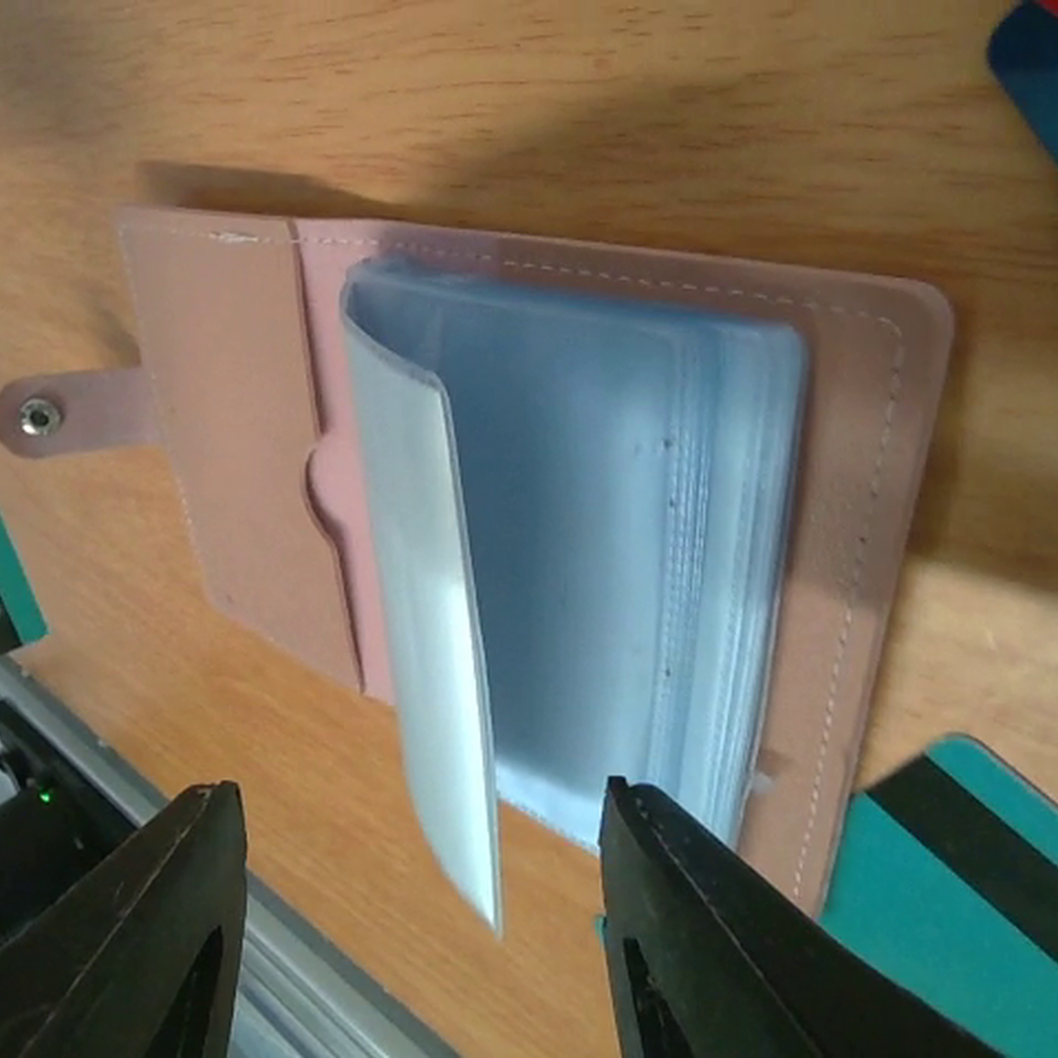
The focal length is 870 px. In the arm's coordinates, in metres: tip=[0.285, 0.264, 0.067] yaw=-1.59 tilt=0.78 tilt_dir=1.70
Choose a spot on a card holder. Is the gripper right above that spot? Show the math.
Card holder: pixel (254, 375)
Spot straight below the gripper: (646, 644)
Offset right in the picture ≈ -0.089 m
Offset up in the picture ≈ 0.014 m
Picture right, in the arm's axes = (cos(yaw), sin(yaw)) = (cos(-1.59), sin(-1.59)) = (-0.019, -1.000)
Picture up, in the arm's axes = (-sin(yaw), cos(yaw)) = (1.000, -0.019)
Move = offset right * picture right + offset up * picture up = -0.089 * (-0.019, -1.000) + 0.014 * (1.000, -0.019) = (0.016, 0.089) m
Target = tip + move = (0.285, 0.264) + (0.016, 0.089) = (0.301, 0.353) m
Distance to move = sqrt(0.016^2 + 0.089^2) = 0.090 m
Lined up (within 0.02 m)? 0.090 >= 0.02, so no
